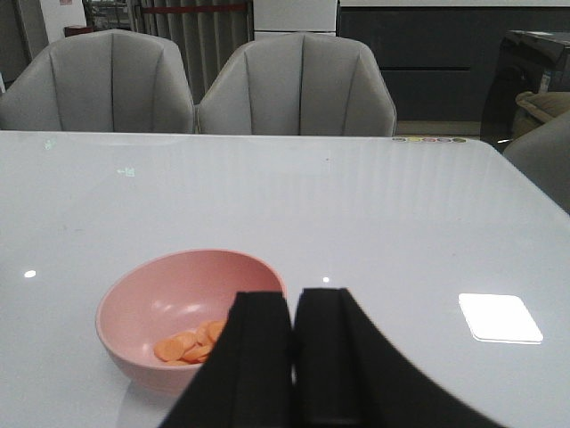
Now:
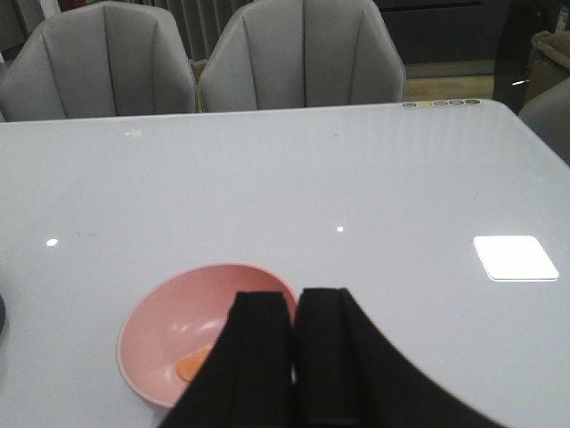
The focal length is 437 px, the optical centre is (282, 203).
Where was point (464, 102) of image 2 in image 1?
[451, 140]
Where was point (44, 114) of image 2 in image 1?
[42, 129]
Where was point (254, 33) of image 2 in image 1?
[254, 68]
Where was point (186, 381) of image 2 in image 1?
[163, 360]
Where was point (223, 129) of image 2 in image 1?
[219, 148]
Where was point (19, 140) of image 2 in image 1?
[14, 145]
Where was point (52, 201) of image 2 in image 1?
[41, 198]
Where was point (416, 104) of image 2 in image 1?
[405, 139]
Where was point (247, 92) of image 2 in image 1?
[243, 123]
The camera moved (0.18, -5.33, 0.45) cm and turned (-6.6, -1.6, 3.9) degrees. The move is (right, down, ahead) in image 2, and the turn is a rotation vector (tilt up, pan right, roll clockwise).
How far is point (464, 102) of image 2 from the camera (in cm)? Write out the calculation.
Same point in image 1: (451, 140)
Lens distortion: small
With the camera's turn undone = (451, 140) rotated by (6.6, 1.6, -3.9) degrees = (463, 74)
Parallax in y = 74 − 102 = -28 px
Pixels from centre = 74 − 203 = -129 px
Depth = (focal length × move down − pixels from centre × move ahead) ÷ parallax = (437 × (-5.33) − (-129) × 0.45) ÷ (-28) = (-2329.21 − (-58.05)) ÷ (-28) = -2271.16 ÷ (-28) = 81.1 cm
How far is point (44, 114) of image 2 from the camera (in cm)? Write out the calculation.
Same point in image 1: (42, 129)
Lens distortion: small
With the camera's turn undone = (42, 129) rotated by (6.6, 1.6, -3.9) degrees = (46, 94)
Parallax in y = 94 − 114 = -20 px
Pixels from centre = 94 − 203 = -109 px
Depth = (focal length × move down − pixels from centre × move ahead) ÷ parallax = (437 × (-5.33) − (-109) × 0.45) ÷ (-20) = (-2329.21 − (-49.05)) ÷ (-20) = -2280.16 ÷ (-20) = 114.0 cm
